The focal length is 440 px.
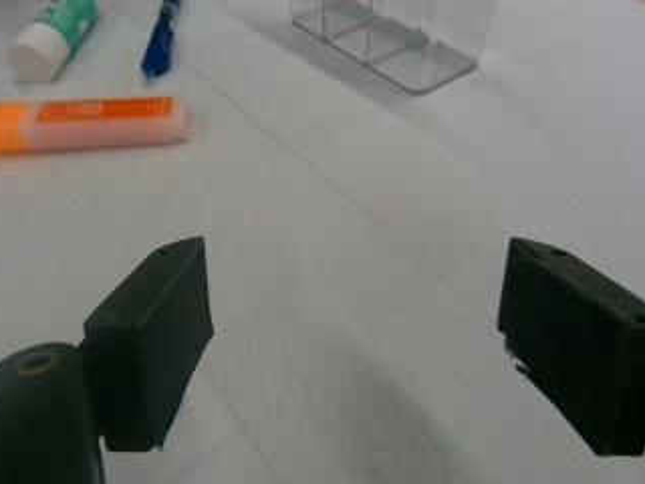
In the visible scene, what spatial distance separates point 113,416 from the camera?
0.068 metres

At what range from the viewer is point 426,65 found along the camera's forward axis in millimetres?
267

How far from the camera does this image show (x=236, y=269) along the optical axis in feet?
0.583

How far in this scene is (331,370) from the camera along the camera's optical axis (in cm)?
15.2

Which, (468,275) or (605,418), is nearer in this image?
(605,418)

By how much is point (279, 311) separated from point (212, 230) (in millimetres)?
50

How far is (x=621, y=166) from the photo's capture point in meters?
0.216

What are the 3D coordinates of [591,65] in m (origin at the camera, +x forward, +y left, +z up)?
(0.272, -0.167, 0.110)

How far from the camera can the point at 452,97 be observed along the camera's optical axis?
25.1 centimetres

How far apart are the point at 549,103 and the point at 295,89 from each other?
0.145m

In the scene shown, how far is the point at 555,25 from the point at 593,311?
12.01 inches

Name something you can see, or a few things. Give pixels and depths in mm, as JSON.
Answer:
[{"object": "organizer", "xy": [394, 41], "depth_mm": 263}, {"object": "highlighter", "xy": [63, 122], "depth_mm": 212}]

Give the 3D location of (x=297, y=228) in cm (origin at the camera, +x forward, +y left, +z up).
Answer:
(19.1, 1.1, 0.6)

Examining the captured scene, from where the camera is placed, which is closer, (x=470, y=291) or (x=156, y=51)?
(x=470, y=291)

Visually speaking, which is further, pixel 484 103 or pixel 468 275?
pixel 484 103

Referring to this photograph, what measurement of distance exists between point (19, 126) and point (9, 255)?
0.229 ft

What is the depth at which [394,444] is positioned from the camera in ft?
0.449

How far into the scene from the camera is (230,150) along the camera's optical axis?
223 mm
